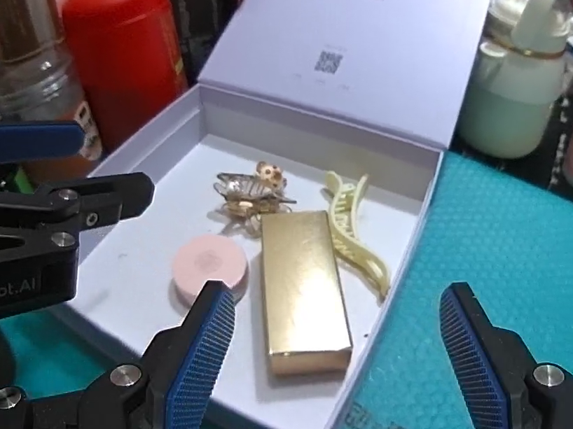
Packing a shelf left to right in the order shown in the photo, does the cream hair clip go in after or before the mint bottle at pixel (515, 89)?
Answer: before
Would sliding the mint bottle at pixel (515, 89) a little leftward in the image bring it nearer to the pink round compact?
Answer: yes
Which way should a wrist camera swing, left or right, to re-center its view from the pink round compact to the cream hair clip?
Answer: right
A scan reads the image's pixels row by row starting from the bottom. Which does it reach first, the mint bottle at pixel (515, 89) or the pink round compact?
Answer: the pink round compact
